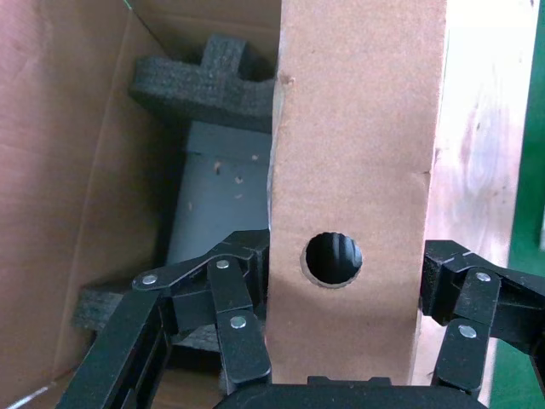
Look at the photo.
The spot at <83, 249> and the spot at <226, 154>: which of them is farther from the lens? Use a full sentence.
Between the spot at <83, 249> and the spot at <226, 154>, the object deeper in the scene is the spot at <226, 154>.
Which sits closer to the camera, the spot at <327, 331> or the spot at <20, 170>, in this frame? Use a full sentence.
Measured from the camera, the closer of the spot at <327, 331> and the spot at <20, 170> is the spot at <327, 331>.
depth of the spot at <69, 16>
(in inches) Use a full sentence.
The camera sees the spot at <69, 16> at a depth of 12.9 inches.
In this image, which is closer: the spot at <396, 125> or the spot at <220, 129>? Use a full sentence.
Measured from the camera, the closer of the spot at <396, 125> and the spot at <220, 129> is the spot at <396, 125>.
